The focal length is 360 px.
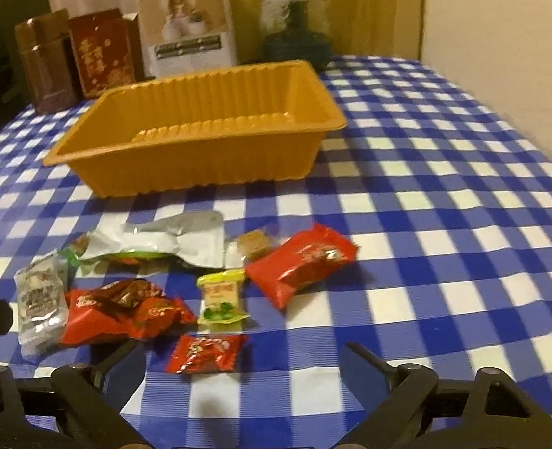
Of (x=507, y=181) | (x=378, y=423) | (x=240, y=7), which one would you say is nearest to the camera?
(x=378, y=423)

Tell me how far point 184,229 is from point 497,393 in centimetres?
23.7

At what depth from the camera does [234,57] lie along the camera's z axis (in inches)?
22.57

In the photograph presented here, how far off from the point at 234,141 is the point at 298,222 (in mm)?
85

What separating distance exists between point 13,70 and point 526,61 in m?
1.026

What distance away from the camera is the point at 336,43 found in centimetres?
68.9

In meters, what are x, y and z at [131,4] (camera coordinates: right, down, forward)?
(-0.581, -0.958, 1.274)

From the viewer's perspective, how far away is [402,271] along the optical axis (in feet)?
0.822

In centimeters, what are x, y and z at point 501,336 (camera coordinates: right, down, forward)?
(15.0, 6.8, 20.0)

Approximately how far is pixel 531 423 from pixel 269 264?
189 mm

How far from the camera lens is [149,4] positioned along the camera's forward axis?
1.588 ft

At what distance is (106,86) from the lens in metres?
0.589

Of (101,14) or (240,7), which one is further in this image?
(240,7)

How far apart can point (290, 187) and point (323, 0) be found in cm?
40.6

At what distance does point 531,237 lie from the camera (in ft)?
0.899

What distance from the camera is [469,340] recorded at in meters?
0.201

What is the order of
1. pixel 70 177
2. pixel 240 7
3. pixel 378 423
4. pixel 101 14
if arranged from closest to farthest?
pixel 378 423, pixel 70 177, pixel 101 14, pixel 240 7

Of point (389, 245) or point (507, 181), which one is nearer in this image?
point (389, 245)

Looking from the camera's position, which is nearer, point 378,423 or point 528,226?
point 378,423

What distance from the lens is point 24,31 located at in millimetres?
478

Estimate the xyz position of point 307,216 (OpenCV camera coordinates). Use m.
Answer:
(0.026, -0.007, 0.303)

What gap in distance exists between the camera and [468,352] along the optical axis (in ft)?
0.638

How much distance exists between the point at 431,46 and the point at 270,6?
351mm
